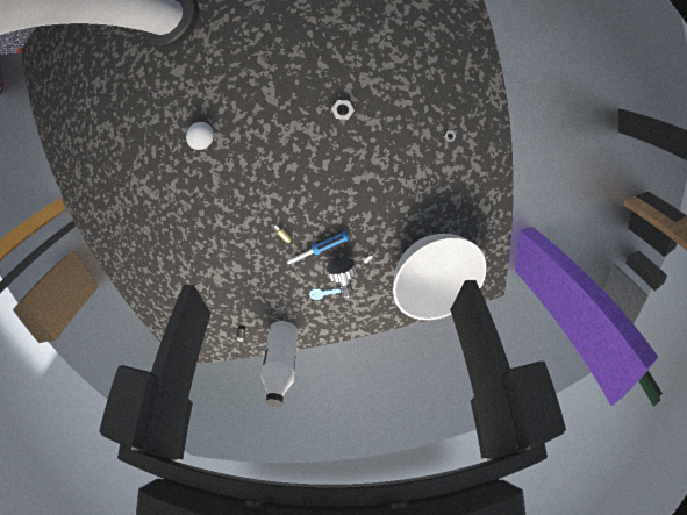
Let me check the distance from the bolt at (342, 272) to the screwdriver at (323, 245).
Just about 0.050 metres.
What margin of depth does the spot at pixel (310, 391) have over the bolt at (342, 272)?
Around 1.748 metres, I think.
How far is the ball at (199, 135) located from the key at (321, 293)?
About 0.334 metres, straight-line.
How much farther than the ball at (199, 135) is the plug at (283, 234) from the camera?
That's about 0.116 metres.
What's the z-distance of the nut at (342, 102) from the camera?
0.302 metres.
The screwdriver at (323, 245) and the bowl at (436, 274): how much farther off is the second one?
Close to 0.063 metres.
